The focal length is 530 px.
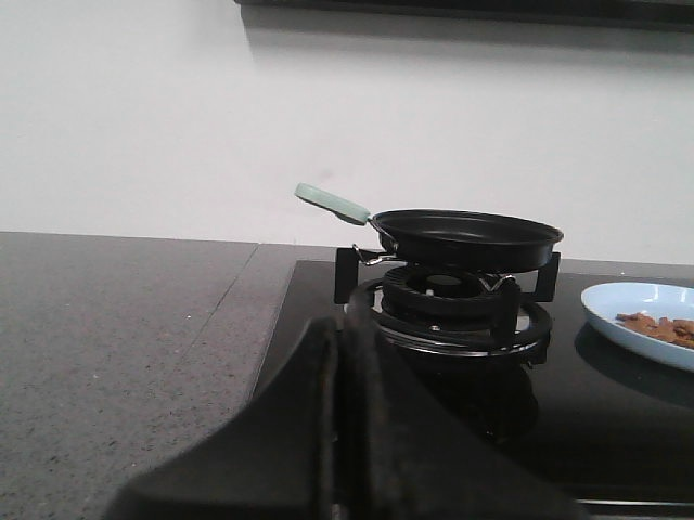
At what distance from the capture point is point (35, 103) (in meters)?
0.709

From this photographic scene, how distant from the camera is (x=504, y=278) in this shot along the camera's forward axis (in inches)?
15.54

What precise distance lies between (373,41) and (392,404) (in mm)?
674

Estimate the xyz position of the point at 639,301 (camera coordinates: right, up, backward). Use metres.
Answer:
(0.292, -0.066, -0.538)

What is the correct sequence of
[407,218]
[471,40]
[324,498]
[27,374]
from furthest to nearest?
[471,40]
[407,218]
[27,374]
[324,498]

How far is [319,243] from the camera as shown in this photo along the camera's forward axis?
764mm

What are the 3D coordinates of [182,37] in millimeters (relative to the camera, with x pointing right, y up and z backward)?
(-213, 256, -691)

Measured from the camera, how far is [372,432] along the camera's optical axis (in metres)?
0.076

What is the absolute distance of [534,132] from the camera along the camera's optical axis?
0.725m

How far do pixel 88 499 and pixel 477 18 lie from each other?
25.65 inches

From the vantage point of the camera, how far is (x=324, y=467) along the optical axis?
7.5cm

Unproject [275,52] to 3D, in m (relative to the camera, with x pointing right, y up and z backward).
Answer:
(-0.094, 0.240, -0.697)

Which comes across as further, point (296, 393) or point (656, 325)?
point (656, 325)

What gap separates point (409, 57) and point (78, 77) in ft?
1.422

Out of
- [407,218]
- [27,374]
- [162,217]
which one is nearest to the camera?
[27,374]

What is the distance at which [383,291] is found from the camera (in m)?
0.481

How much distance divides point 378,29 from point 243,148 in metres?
0.238

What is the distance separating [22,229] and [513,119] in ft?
2.287

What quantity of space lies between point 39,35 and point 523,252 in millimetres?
656

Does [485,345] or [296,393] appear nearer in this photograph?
[296,393]

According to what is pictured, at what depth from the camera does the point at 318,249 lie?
73.7 cm

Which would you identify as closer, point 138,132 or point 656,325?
point 656,325

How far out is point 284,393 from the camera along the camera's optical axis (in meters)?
0.086
